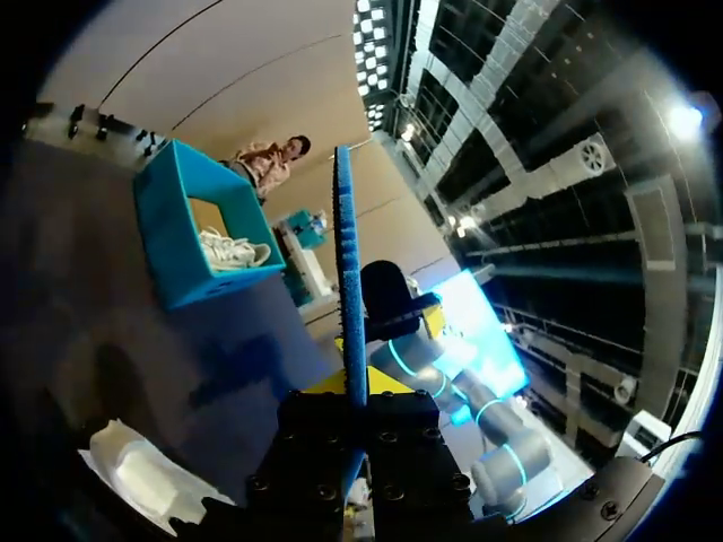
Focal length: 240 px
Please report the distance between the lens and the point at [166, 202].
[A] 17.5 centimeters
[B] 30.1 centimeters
B
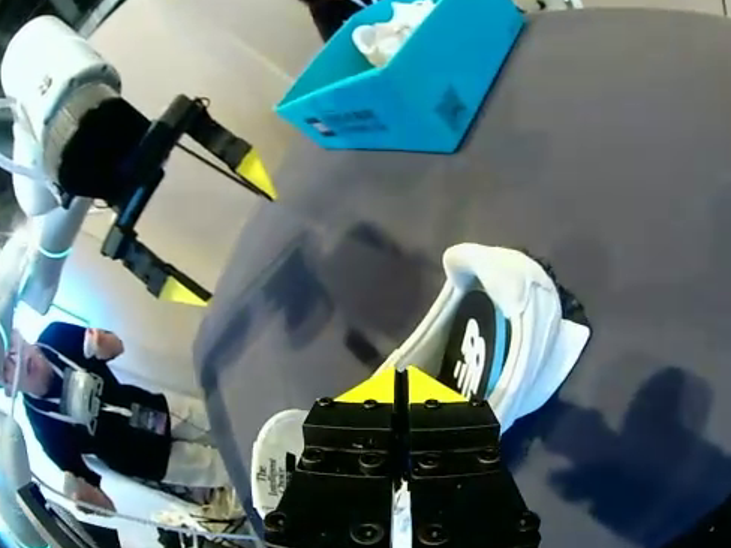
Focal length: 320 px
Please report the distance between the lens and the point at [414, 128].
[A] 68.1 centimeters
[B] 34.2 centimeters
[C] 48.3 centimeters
B
